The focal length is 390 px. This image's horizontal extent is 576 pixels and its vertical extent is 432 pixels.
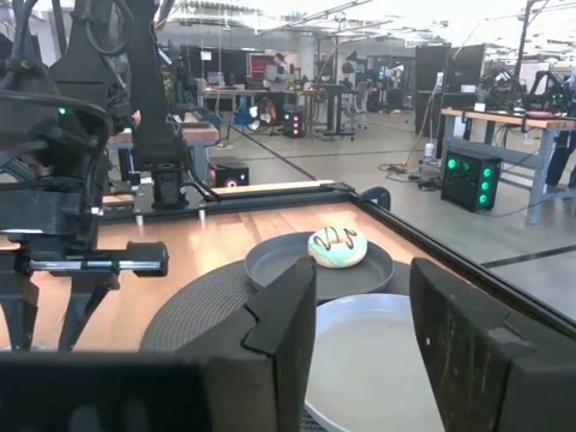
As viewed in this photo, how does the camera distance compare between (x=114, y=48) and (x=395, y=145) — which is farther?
(x=395, y=145)

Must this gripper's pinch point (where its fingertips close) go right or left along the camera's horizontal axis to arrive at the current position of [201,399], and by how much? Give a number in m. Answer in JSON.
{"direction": "left", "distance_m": 0.029}

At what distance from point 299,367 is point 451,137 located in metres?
3.88

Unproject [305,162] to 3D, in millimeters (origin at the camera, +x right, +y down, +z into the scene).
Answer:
(201, -580, 4238)

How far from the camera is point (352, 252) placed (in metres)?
0.52

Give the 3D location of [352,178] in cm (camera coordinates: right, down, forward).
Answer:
(63.4, -36.9, 376.1)

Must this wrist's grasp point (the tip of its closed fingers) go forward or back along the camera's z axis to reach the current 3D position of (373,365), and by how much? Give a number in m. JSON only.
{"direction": "forward", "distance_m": 0.239}

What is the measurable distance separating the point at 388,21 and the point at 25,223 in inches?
200.02

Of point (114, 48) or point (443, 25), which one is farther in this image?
point (443, 25)

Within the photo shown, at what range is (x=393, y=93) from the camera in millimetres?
4843

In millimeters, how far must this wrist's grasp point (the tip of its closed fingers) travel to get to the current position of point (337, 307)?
308

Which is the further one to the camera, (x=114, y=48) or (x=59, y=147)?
(x=114, y=48)

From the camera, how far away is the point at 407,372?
0.34m

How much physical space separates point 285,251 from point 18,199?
0.34 metres

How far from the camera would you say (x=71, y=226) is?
1.087 ft

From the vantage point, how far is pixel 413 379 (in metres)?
0.33

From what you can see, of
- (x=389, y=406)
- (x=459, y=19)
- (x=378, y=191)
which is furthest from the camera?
(x=459, y=19)

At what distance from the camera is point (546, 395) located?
48mm

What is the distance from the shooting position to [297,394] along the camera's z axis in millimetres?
78

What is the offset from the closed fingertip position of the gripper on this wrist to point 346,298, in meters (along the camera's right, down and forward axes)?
(0.042, 0.070, 0.309)

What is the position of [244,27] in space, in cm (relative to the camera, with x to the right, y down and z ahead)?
(-51.2, -227.0, 472.7)

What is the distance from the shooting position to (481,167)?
3.13 meters

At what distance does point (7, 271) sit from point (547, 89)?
3.43m

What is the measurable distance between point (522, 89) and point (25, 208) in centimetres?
362.7

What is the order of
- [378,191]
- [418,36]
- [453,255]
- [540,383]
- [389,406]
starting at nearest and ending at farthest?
[540,383], [389,406], [453,255], [378,191], [418,36]

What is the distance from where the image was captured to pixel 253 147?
16.075ft

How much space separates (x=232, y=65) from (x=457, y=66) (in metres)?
2.69
